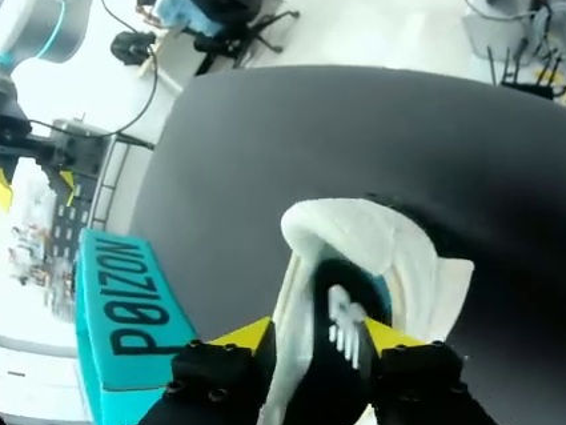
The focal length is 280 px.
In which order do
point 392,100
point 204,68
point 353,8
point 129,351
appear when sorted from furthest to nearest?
point 204,68 > point 353,8 > point 129,351 > point 392,100

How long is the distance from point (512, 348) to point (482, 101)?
0.595 ft

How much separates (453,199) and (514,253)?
5.9cm

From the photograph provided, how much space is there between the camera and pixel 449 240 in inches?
6.59

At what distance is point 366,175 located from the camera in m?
0.228

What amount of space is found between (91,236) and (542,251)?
65.3 cm

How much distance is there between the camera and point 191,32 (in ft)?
5.560

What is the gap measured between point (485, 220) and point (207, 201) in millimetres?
360

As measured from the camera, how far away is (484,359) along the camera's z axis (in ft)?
0.423

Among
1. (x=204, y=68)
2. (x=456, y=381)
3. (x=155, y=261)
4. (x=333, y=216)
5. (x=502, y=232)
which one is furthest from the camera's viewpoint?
(x=204, y=68)

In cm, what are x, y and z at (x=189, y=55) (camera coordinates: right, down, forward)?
(-103.3, -163.8, 252.7)

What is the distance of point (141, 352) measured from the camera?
0.927ft

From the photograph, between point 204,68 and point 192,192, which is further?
point 204,68

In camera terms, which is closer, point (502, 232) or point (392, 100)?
point (502, 232)

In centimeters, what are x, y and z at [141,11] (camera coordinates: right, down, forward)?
(-122.4, -161.9, 165.1)

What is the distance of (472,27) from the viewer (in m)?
0.590

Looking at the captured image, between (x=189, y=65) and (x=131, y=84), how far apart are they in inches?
25.88

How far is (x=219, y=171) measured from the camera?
0.407 metres

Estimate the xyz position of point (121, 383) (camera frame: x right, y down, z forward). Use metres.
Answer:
(-0.179, 0.177, 0.223)

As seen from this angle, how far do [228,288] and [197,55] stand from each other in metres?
2.987

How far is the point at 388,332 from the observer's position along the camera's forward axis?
0.095 m

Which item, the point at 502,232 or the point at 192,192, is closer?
the point at 502,232

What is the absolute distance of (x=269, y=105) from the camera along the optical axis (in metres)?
0.357
